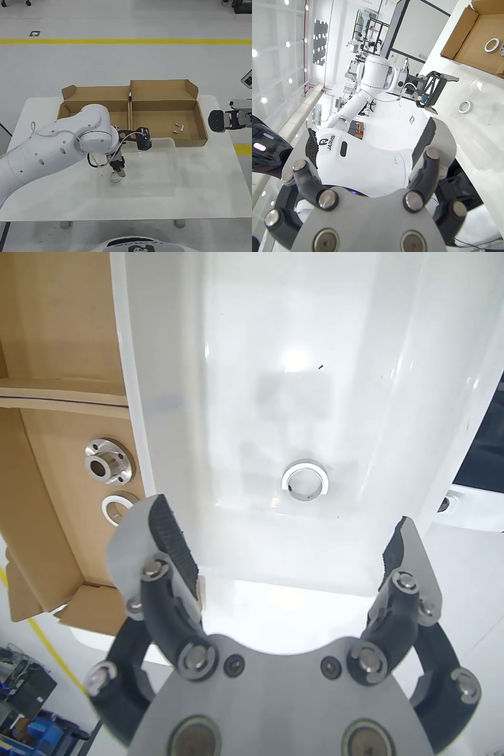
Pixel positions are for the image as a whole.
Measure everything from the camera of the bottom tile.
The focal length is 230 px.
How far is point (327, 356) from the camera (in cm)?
19.4
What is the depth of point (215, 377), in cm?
20.7
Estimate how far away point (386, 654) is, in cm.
6.3
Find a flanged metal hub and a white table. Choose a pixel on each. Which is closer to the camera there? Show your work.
Flanged metal hub: at (106, 460), depth ≈ 23.7 cm
White table: at (277, 616), depth ≈ 37.6 cm
Comparison: 23.7 < 37.6
Closer: flanged metal hub
